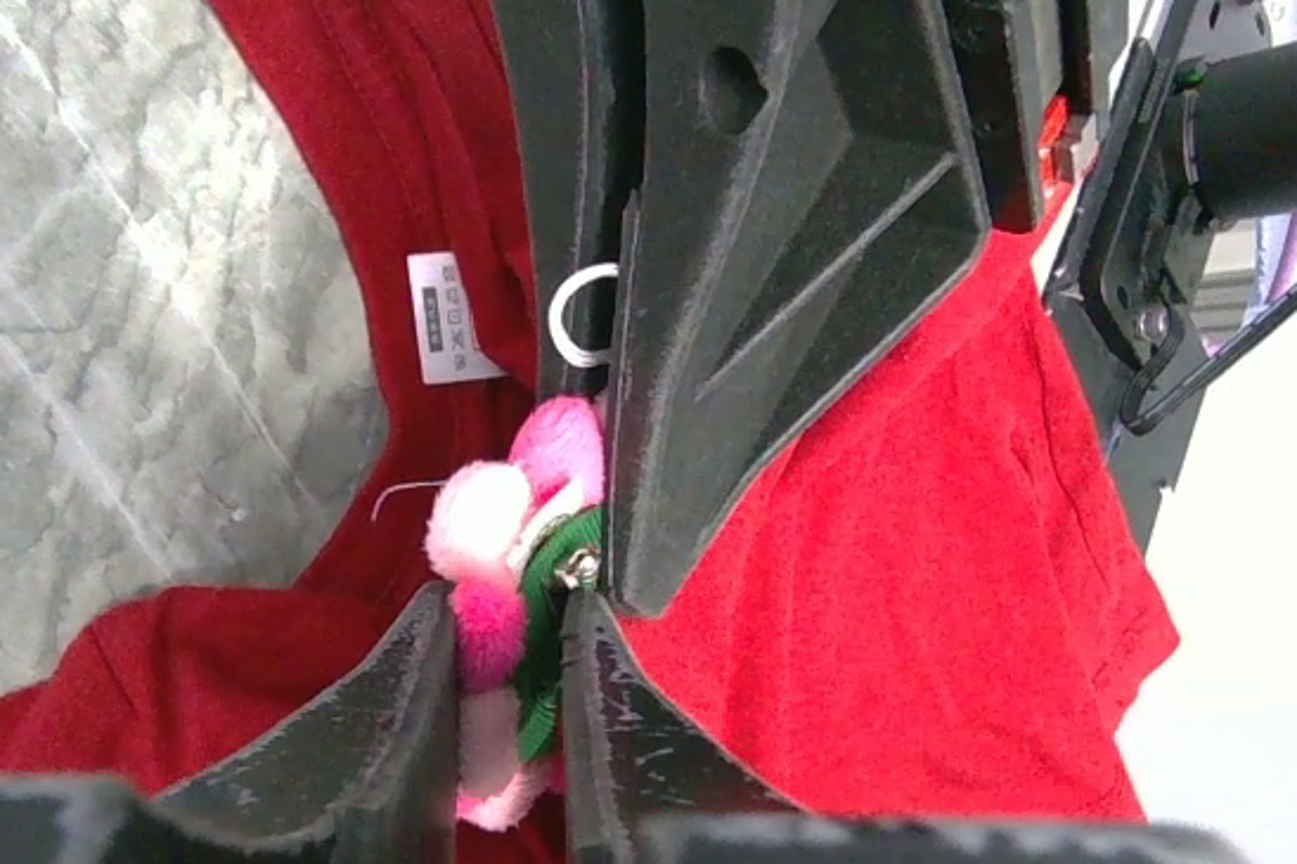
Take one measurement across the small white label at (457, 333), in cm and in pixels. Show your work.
Real size ≈ 2.5 cm
Edge pixels: (443, 251), (465, 380)
Apparent size = sqrt((465 - 443)^2 + (380 - 251)^2) = 131 px
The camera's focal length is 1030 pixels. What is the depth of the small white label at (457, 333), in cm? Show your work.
Depth = focal length * real size / apparent size = 1030 * 2.5 / 131 = 19.7 cm
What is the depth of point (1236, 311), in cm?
45.0
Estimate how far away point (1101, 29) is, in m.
0.130
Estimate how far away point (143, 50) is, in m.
0.172
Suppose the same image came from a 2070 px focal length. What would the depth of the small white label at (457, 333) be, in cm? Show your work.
Depth = focal length * real size / apparent size = 2070 * 2.5 / 131 = 39.5 cm
